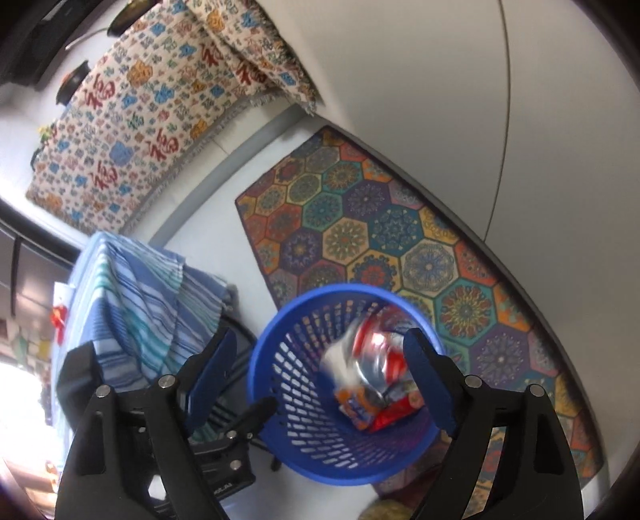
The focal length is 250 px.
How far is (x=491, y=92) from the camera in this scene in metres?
0.13

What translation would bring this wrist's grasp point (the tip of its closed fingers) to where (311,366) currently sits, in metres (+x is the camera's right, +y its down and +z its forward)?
(-0.011, 0.141, 0.264)

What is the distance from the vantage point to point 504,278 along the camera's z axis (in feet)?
1.31

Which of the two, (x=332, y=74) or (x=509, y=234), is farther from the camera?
(x=332, y=74)

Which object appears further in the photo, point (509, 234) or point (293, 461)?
point (509, 234)

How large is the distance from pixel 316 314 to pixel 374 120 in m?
0.38

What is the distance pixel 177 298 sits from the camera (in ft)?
1.32

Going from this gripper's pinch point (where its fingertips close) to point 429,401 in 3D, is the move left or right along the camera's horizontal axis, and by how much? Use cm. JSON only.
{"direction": "right", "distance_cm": 4.2}

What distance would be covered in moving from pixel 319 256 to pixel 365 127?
1.091 feet

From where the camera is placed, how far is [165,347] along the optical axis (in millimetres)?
283

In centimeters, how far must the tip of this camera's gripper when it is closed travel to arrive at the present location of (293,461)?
22.4

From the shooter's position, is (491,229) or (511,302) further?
(511,302)

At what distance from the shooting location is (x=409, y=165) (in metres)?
0.44

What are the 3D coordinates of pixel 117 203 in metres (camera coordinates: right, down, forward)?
(-0.784, -0.230, 0.702)

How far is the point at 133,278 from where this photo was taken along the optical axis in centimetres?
29.2

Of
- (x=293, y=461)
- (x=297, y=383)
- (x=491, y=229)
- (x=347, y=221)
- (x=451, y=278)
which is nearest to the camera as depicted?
(x=293, y=461)

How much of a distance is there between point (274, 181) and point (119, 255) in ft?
2.00

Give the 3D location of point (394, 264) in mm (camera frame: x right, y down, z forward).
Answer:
(171, 5, 524)

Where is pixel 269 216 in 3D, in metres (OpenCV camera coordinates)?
(-0.152, -0.146, 0.755)

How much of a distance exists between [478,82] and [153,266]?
0.54 meters

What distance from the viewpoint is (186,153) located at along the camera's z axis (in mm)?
738

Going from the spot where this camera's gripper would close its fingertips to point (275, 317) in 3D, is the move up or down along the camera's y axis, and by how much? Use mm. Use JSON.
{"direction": "down", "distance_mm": 36}

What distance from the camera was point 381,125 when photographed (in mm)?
404

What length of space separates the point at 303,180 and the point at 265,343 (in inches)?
22.64

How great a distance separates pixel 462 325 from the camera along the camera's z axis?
412 millimetres

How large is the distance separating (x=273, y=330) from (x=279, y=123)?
839 mm

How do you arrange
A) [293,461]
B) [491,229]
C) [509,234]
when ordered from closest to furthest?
[293,461] < [509,234] < [491,229]
